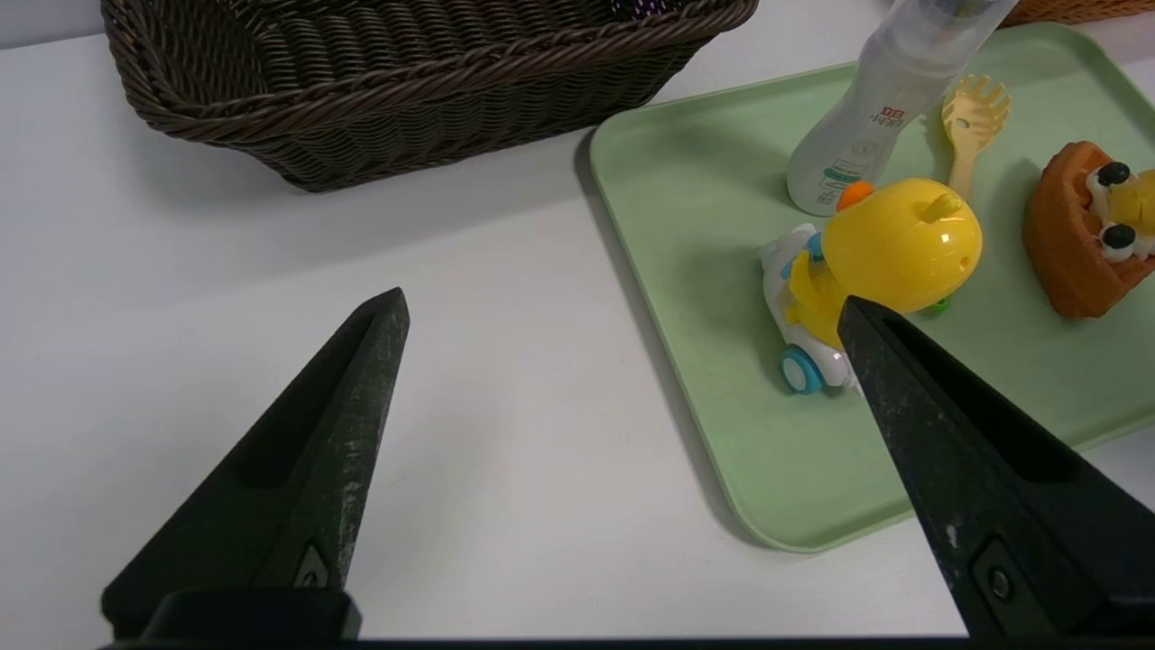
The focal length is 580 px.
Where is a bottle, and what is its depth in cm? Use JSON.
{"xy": [920, 48], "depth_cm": 23.8}
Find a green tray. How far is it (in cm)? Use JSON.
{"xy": [688, 156], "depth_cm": 36.3}
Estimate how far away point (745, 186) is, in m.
0.36
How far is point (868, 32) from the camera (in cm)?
42.1
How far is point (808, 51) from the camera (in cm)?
40.9
